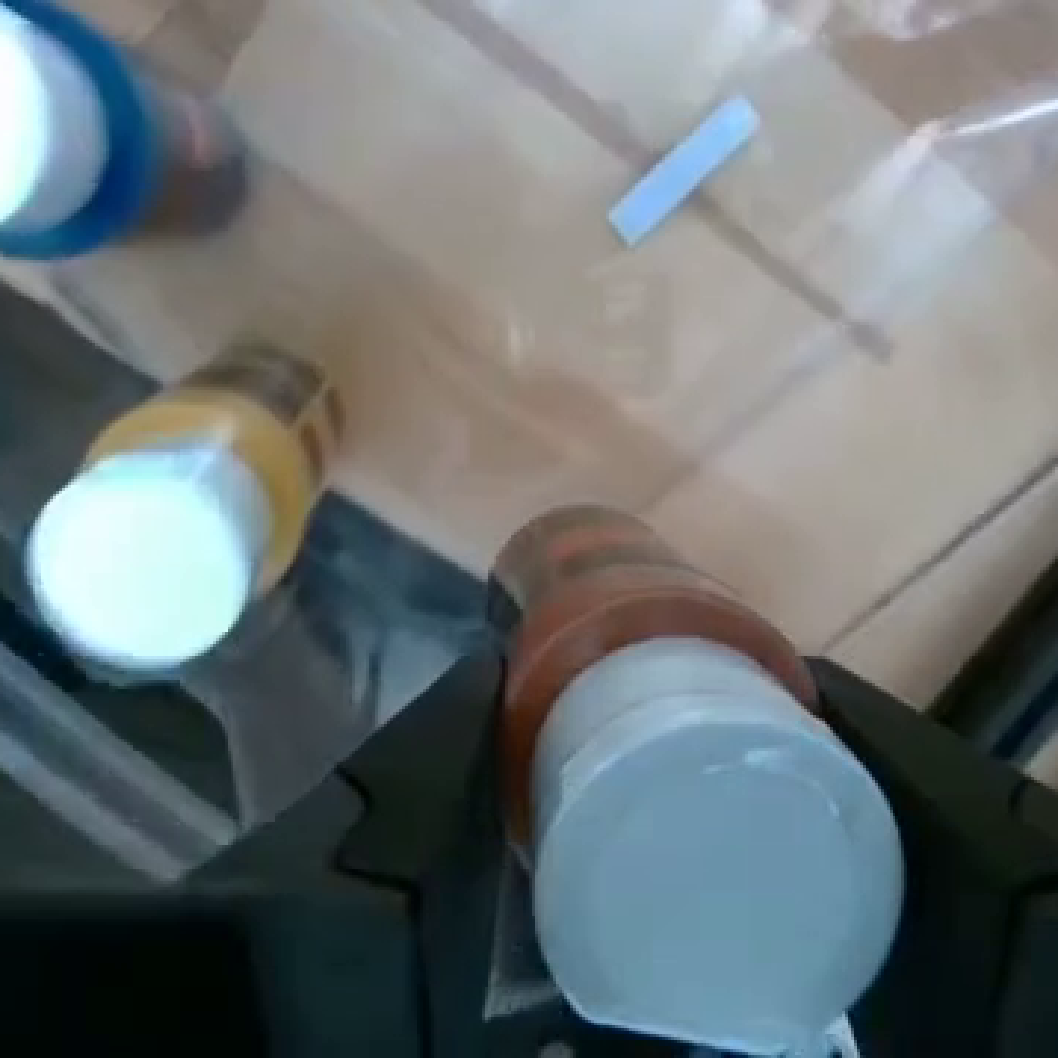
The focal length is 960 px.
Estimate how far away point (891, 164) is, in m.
0.218
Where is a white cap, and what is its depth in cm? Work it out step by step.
Location: (719, 867)
Edge pixels: (533, 846), (899, 846)
Size in the image = 899 - 533 = 366 px
Physical size ~ 2.6 cm
Depth = focal length * physical size / size in the image = 960 * 2.6 / 366 = 6.8 cm
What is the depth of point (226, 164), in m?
0.200
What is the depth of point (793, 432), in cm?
23.6
